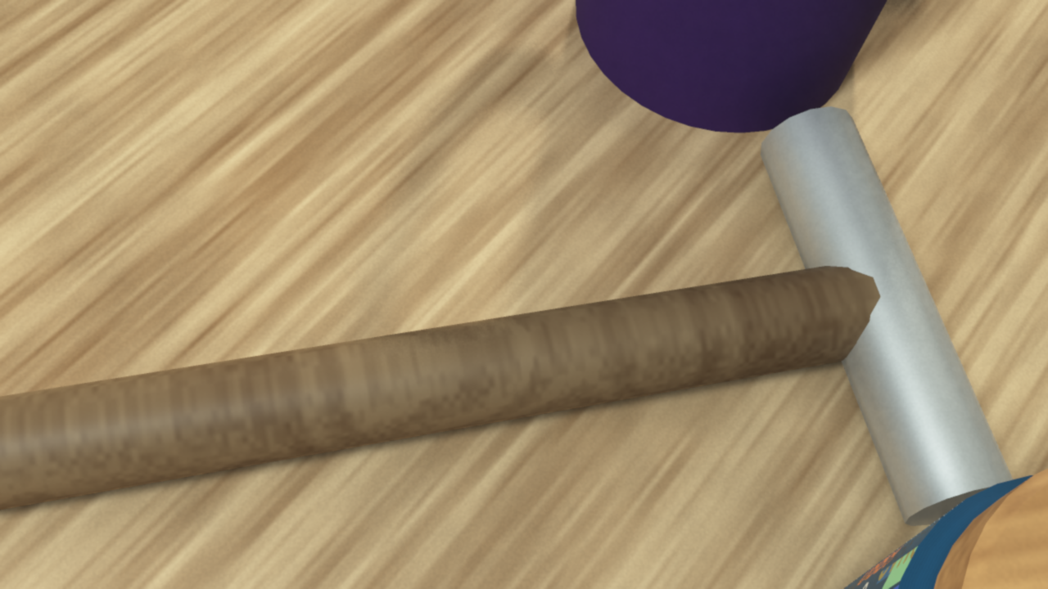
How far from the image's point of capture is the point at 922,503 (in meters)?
0.269

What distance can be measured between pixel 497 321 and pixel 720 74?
0.099 m

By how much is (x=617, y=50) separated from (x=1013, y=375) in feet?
0.463

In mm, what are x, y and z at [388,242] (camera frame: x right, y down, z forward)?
(-36, -14, 309)

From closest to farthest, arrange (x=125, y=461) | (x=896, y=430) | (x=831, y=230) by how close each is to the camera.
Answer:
(x=125, y=461) → (x=896, y=430) → (x=831, y=230)

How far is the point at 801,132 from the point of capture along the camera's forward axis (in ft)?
1.020

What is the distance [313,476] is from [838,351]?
0.437ft

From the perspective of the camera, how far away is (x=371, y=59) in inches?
13.32

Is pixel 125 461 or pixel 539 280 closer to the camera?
pixel 125 461

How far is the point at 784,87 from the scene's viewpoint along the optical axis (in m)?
0.323

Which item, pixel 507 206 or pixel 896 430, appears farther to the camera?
pixel 507 206

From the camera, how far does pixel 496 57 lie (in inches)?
13.53

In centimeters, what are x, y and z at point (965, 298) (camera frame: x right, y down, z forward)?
(12.3, 0.1, 32.0)

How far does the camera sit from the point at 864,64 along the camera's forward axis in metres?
0.358

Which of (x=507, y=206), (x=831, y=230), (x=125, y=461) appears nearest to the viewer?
(x=125, y=461)

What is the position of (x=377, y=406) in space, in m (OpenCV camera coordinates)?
(-0.033, 0.026, 0.262)

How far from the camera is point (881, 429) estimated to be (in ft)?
0.922

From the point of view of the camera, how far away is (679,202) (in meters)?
0.325

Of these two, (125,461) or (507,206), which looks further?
(507,206)

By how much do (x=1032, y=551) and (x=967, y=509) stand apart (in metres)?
0.022

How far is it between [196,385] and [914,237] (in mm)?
201

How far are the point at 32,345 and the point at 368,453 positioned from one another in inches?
3.44

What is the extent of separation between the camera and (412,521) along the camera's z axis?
0.273m
